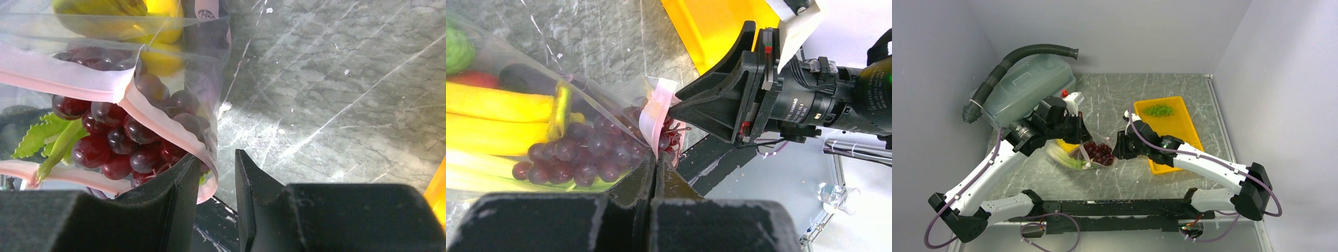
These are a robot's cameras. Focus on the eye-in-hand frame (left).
How much space is there between your fingertips and the grapes at [118, 141]?
A: 29 mm B: 14 mm C: 7 mm D: 62 mm
-> D
How much space is there between your fingertips and the curled zipper at [158, 123]?
A: 29 mm B: 51 mm
-> B
